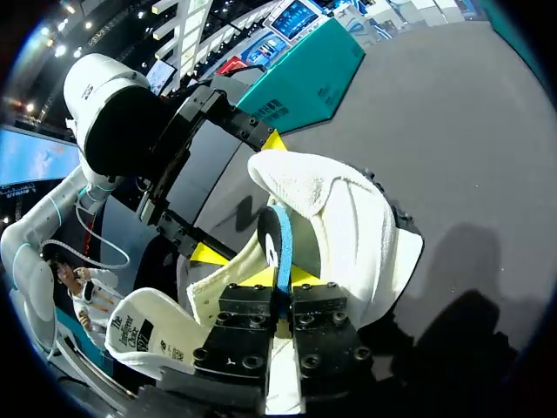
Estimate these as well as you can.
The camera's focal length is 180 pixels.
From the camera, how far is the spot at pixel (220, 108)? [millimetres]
roughly 132 millimetres
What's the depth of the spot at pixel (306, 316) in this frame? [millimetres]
roughly 63 millimetres
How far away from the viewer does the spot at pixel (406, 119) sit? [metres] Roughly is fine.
roughly 0.17 metres
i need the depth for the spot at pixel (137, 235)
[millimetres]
roughly 1853 millimetres
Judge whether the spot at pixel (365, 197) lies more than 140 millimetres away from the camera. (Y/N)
N
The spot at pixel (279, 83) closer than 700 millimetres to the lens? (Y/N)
Y
